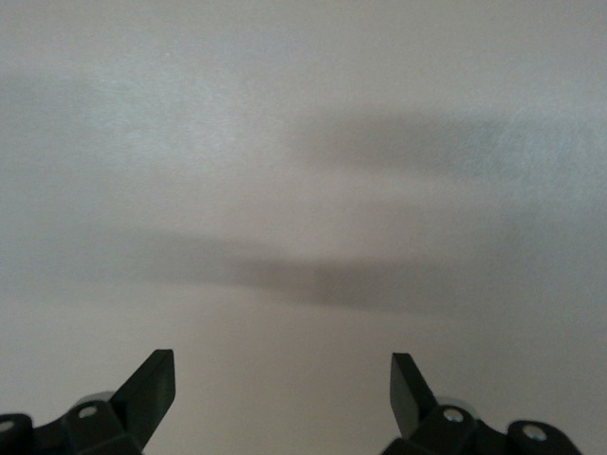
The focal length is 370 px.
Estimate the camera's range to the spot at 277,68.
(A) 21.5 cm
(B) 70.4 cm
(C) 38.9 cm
A
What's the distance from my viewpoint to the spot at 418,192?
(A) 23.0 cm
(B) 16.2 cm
A
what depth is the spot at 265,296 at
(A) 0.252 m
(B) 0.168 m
A
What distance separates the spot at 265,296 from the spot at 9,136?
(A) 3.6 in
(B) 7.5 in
B
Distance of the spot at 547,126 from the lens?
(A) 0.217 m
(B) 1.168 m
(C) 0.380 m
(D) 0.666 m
A
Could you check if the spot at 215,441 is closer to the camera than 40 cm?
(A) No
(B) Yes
B
